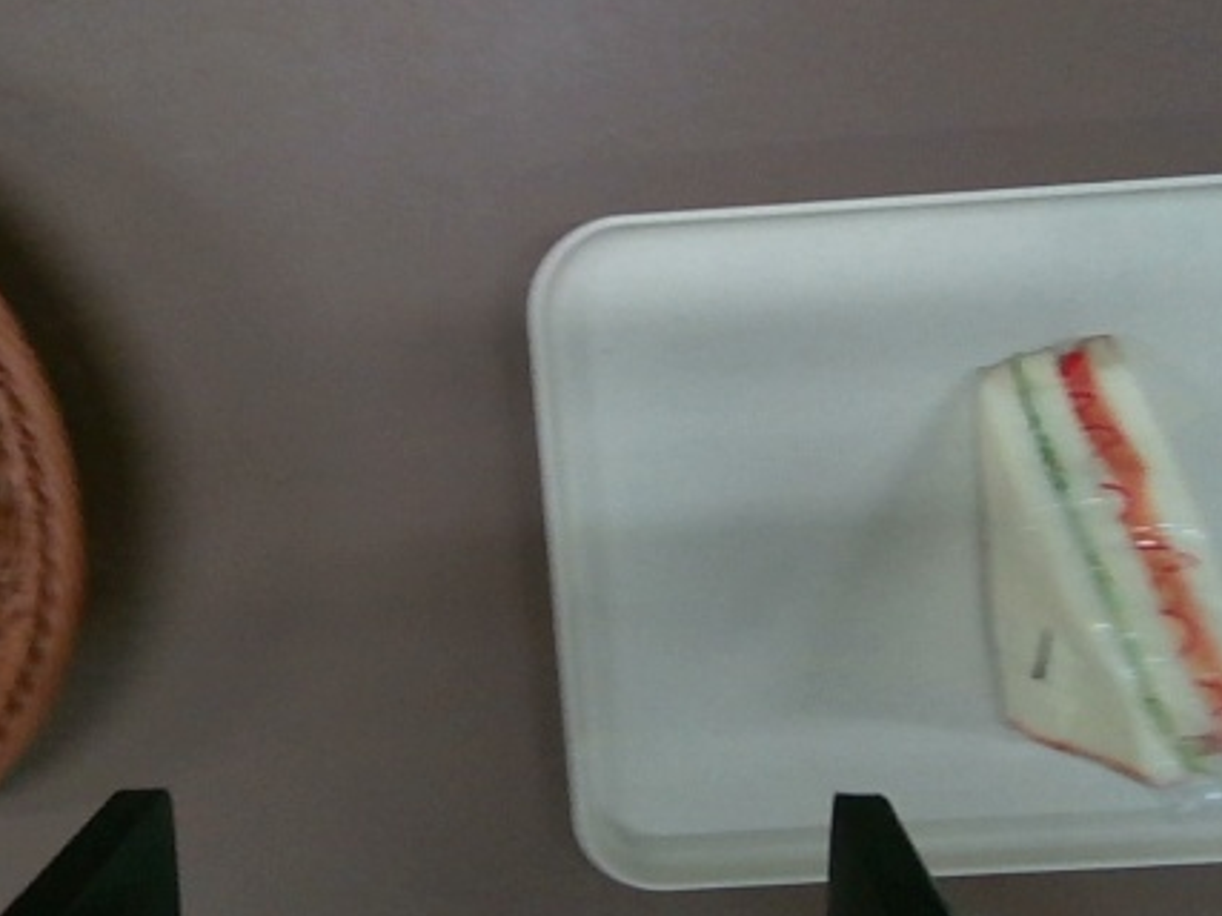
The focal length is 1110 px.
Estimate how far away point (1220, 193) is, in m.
0.374
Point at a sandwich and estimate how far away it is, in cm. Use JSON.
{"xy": [1117, 565], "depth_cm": 34.2}
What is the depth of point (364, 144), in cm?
37.9
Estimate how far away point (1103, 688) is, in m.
0.333
